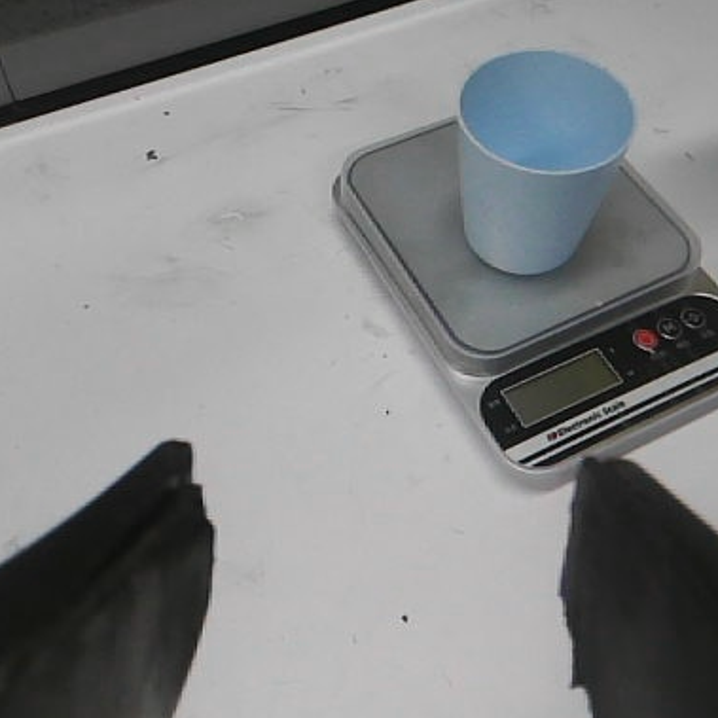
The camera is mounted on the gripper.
Suppose someone pokes the pale blue cup so it slides left in the picture; does it go away from the centre or toward the centre of the frame? toward the centre
With the camera turning leftward, would whatever is at the centre of the current view leave the shot later or earlier than the pale blue cup? later
